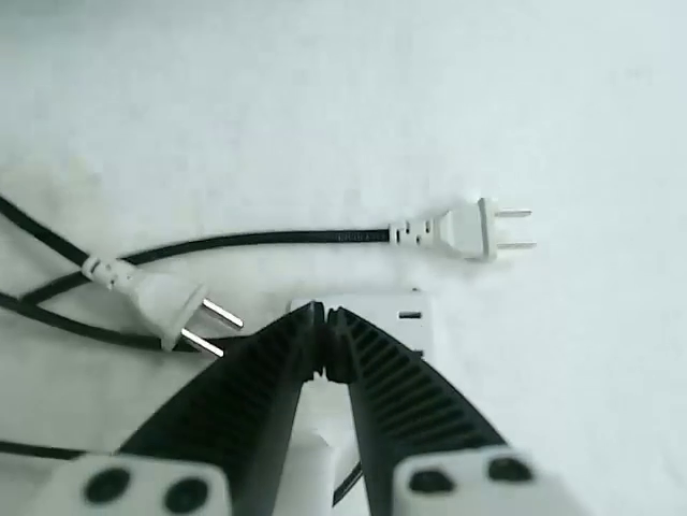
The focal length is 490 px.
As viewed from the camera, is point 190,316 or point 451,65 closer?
point 190,316

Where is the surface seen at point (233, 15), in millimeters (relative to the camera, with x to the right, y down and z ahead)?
(-44, -101, 208)

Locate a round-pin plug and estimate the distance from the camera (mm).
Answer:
(160,302), 162 mm

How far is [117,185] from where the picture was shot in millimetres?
185

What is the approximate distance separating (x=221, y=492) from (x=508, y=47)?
0.694 feet

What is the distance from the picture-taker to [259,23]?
0.684ft

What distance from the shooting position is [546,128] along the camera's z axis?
0.206 metres

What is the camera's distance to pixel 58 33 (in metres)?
0.199

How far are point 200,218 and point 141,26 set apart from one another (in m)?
0.089

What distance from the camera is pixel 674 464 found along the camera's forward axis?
173 mm

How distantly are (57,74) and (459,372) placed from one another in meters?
0.194

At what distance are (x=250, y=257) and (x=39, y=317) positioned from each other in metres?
0.072

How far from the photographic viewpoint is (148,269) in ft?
0.578

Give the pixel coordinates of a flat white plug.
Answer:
[472, 228]

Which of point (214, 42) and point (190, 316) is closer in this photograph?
point (190, 316)

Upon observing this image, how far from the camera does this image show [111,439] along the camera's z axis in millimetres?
162

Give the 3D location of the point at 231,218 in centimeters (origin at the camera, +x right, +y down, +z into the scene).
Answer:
(-4.0, -1.3, 18.5)

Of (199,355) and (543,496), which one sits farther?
(199,355)

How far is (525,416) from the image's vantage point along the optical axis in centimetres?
17.4
